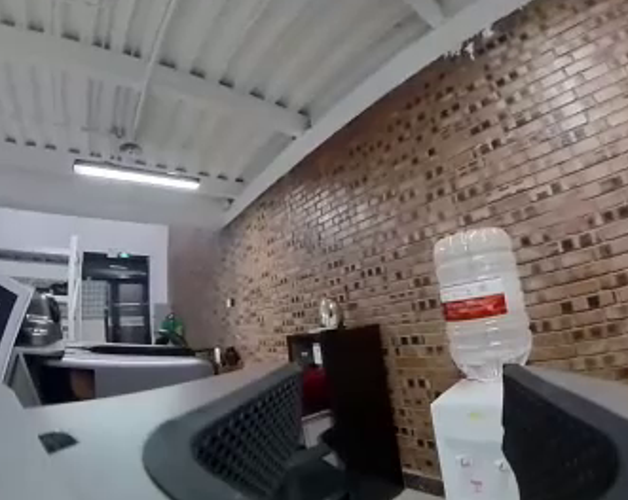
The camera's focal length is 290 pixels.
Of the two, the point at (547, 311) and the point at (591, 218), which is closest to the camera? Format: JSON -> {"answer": "point at (591, 218)"}
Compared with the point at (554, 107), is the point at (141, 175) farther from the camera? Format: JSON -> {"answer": true}
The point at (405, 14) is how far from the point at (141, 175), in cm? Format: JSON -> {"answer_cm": 251.8}
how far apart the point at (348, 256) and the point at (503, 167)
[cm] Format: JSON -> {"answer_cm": 111.5}
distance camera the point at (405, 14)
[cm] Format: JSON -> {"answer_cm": 142.8}
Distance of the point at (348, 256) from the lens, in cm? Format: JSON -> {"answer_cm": 188.2}
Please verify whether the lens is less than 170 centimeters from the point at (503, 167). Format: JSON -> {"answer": true}
